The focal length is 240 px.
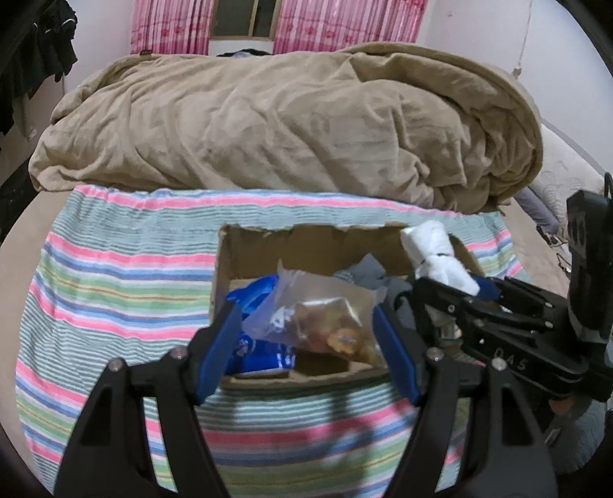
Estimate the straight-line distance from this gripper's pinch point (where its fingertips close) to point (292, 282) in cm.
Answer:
2.7

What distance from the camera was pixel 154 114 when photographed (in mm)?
280

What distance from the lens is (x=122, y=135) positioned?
26.4 centimetres

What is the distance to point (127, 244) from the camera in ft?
0.717

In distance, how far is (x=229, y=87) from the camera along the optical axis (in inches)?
14.23

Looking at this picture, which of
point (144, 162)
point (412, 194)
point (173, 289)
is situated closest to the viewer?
point (173, 289)

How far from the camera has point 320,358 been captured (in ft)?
0.589

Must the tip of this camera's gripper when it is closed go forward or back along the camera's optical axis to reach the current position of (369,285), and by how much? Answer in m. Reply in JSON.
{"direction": "forward", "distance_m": 0.052}

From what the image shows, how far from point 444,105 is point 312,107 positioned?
25.1 cm

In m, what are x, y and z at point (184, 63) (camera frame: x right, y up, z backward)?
(-0.306, 0.472, -0.400)

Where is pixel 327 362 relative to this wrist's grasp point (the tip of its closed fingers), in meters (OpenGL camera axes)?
(0.019, -0.060, -0.048)

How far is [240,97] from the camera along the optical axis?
1.077 ft

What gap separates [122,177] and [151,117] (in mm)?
110

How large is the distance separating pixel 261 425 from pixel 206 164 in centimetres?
32.8

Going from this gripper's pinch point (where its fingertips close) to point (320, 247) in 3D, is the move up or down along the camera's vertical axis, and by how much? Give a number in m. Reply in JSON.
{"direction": "up", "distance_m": 0.036}

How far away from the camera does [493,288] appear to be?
0.143 metres

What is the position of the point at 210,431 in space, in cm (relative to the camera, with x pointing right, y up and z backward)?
(-6.9, -13.5, -12.3)

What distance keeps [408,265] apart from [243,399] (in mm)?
219

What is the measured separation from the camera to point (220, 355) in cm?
8.6

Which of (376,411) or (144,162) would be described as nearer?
(376,411)

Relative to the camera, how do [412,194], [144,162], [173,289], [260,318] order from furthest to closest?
[412,194]
[144,162]
[173,289]
[260,318]

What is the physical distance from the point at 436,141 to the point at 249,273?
14.06 inches

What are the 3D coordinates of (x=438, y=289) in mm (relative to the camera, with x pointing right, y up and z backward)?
(92, -29, -142)

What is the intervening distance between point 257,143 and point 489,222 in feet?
1.542

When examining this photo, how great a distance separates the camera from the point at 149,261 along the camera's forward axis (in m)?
0.219

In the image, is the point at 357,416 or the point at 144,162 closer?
the point at 357,416

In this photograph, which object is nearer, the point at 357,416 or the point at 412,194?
the point at 357,416
